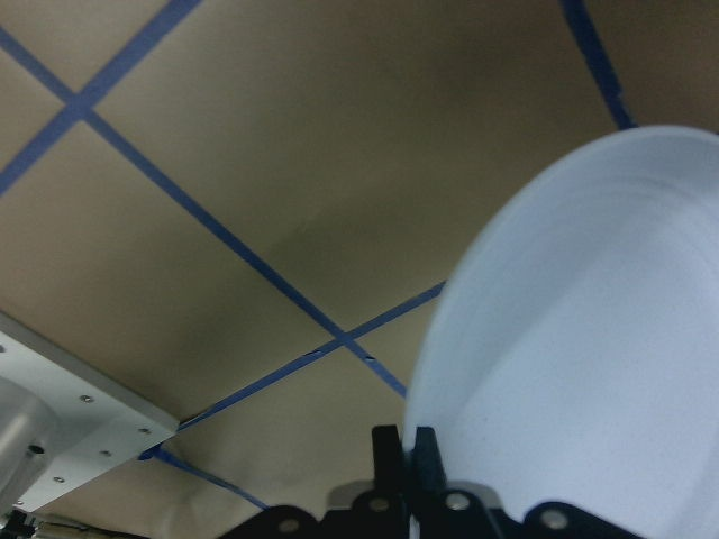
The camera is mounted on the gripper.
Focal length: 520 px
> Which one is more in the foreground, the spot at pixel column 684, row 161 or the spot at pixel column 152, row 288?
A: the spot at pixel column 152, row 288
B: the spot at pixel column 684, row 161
B
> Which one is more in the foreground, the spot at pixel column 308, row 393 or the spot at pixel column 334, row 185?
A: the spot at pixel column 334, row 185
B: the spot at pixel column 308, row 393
A
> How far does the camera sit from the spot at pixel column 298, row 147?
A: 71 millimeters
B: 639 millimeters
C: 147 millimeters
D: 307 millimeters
D
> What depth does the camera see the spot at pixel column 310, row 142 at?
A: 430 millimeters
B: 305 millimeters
B
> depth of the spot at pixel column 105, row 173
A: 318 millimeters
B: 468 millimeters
A
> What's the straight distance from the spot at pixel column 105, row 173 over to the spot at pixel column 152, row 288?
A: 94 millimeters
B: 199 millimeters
A
